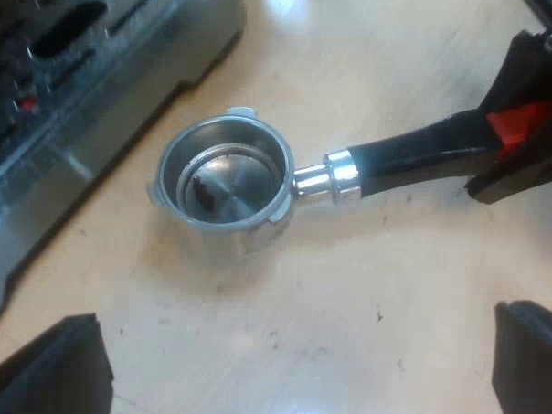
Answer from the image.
Checking: how far is point x=19, y=60 from my camera right now?
=> 29.7cm
Distance of point x=480, y=410 from the lens?
=> 26.7cm
How far away does point x=313, y=8 sit from the point where this was shot?
=> 41.8cm
camera to point x=395, y=323 distance pls
=> 28.9cm
closest to cam between point x=397, y=191 and point x=340, y=59?
=> point x=397, y=191
Tell me the distance from the viewpoint to point x=443, y=108.
=> 37.2cm
